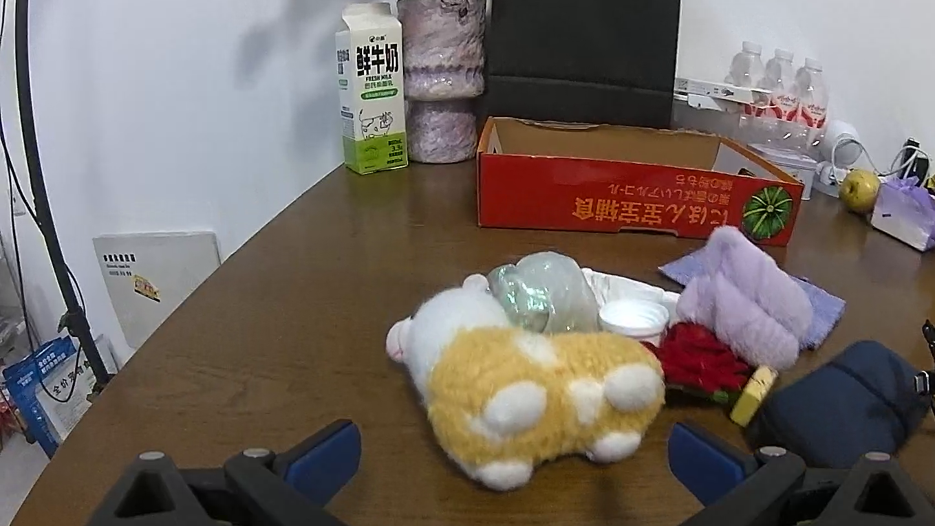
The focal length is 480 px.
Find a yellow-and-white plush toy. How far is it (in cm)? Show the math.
Location: (537, 391)
Opposite edges: (477, 480), (539, 334)
Apparent span = √((539 - 477)² + (480 - 334)²) = 159 px
True span ≈ 6.4 cm
Distance = focal length × true span / apparent span = 480 × 6.4 / 159 = 19.3 cm
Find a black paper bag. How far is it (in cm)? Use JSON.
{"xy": [585, 35], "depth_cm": 56.6}
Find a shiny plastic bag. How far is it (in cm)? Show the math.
Location: (543, 294)
Opposite edges: (493, 293), (592, 291)
Apparent span = √((592 - 493)² + (293 - 291)²) = 99 px
True span ≈ 5.6 cm
Distance = focal length × true span / apparent span = 480 × 5.6 / 99 = 27.2 cm
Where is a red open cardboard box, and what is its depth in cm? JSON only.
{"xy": [621, 204], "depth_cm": 43.0}
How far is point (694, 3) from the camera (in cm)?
61.8
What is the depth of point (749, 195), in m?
0.421
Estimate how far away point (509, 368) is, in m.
0.176
